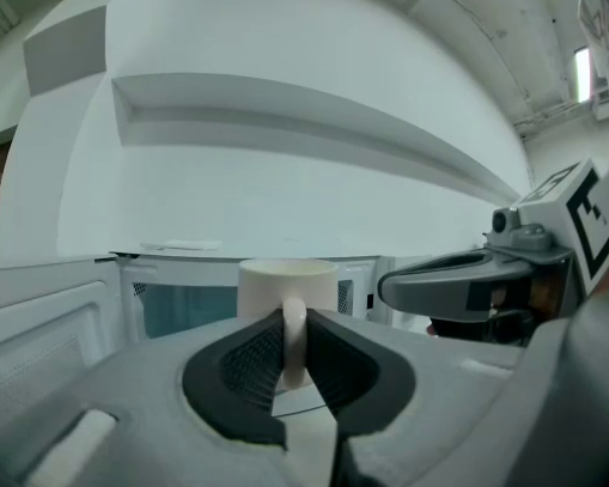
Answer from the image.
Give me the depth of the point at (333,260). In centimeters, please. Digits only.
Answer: 23.8
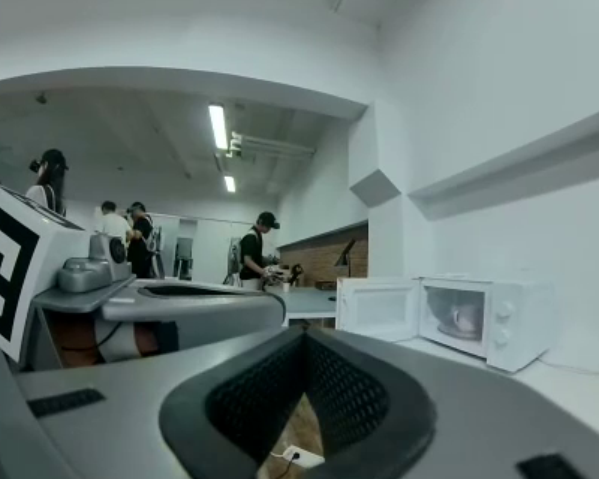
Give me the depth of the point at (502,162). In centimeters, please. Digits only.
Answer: 70.8
